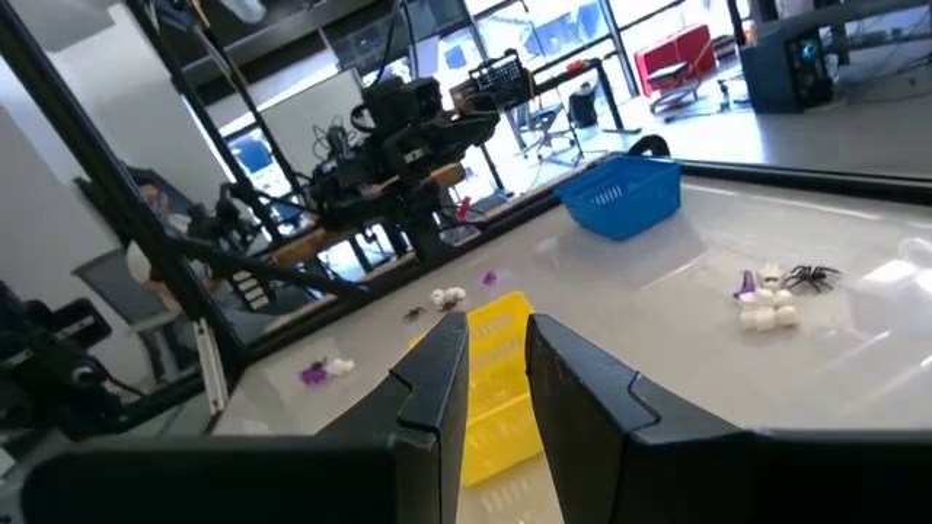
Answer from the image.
the black spider at 804,274 lateral side relative to the gripper:
Right.
end effector to the yellow basket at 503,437 axial:
5.7 inches.
Fingers up or down in cam image for the yellow basket:
Down.
